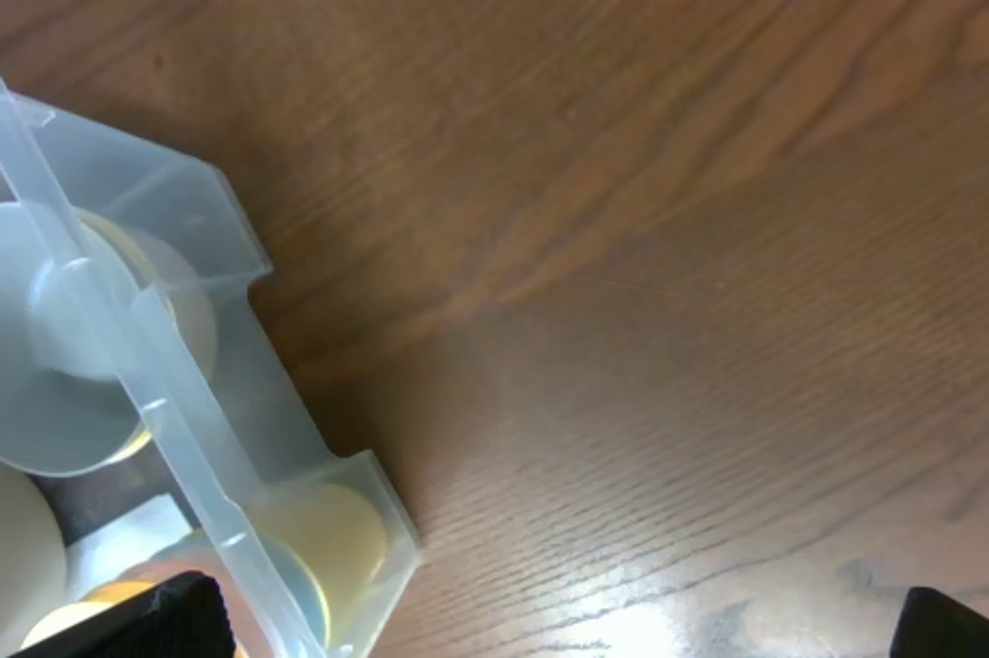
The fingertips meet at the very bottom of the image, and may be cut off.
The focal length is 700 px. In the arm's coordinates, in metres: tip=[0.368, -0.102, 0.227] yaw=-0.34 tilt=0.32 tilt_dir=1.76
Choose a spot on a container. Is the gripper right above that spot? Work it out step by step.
Container: pixel (48, 375)
Where the gripper would land: (637, 380)
Error right in the picture ≈ -0.290 m
Error up in the picture ≈ -0.002 m
Picture right, in the arm's axes = (cos(yaw), sin(yaw)) = (cos(-0.34), sin(-0.34)) = (0.943, -0.333)
Picture up, in the arm's axes = (-sin(yaw), cos(yaw)) = (0.333, 0.943)
Move = error right · picture right + error up · picture up = -0.290 · (0.943, -0.333) + (-0.002) · (0.333, 0.943) = (-0.274, 0.095) m
Target = tip + move = (0.368, -0.102) + (-0.274, 0.095) = (0.094, -0.007) m
Length of the move = √((-0.274)² + 0.095²) = 0.290 m
Lined up (within 0.02 m)? 0.290 ≥ 0.02, so no
